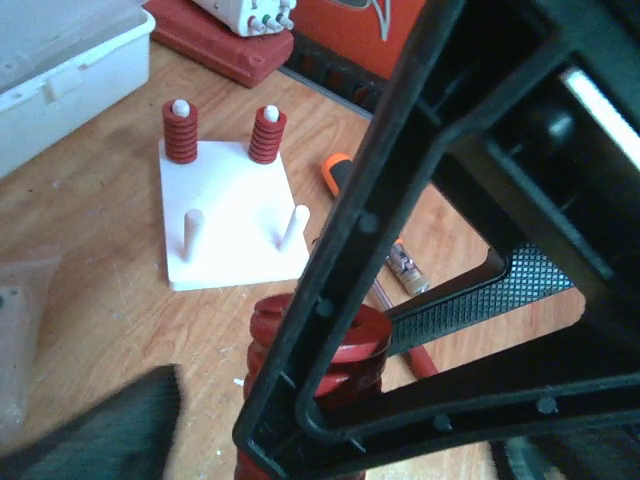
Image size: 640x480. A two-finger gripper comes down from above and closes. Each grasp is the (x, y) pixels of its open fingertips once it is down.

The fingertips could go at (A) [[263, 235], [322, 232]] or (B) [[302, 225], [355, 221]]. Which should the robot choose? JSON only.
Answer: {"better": "A", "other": "finger_hits_object"}

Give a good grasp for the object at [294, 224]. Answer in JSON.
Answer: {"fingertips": [[264, 230], [322, 236]]}

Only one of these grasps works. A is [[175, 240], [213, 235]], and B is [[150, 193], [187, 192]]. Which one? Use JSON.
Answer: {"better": "A", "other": "misses"}

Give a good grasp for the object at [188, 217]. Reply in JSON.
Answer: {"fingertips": [[161, 250], [226, 231]]}

